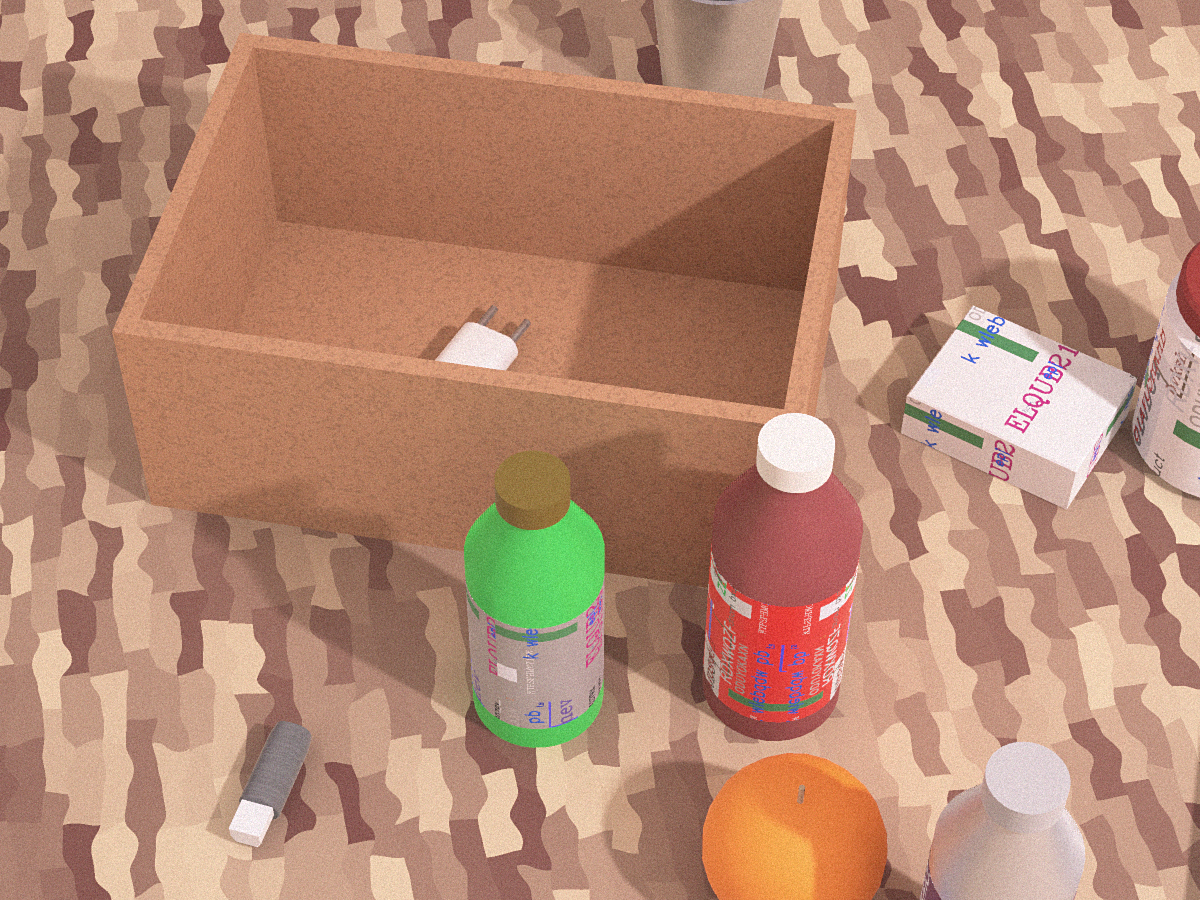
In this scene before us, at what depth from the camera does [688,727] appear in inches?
40.77

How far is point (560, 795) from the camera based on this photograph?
3.325ft

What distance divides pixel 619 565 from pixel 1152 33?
0.49 meters

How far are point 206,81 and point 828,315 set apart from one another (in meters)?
0.39

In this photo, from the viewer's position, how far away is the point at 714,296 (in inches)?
47.13

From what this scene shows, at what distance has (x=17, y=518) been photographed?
3.635 feet

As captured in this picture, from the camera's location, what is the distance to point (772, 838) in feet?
3.04

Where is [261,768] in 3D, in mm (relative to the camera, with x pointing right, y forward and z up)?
(-143, 1004, -135)

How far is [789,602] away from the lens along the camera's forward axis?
953mm

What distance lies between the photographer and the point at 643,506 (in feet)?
3.44

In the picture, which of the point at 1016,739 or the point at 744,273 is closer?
the point at 1016,739

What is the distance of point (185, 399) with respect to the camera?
1.05 m

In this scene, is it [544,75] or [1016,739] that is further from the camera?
[544,75]

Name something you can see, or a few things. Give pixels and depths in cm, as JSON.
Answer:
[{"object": "bottle", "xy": [535, 606], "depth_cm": 94.9}, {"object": "box", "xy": [1018, 406], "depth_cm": 111.6}]

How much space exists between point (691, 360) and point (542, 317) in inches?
3.12

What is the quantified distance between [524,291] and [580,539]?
276mm

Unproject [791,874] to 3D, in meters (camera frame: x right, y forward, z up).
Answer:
(0.075, 0.922, -0.165)

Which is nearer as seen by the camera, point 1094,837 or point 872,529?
point 1094,837
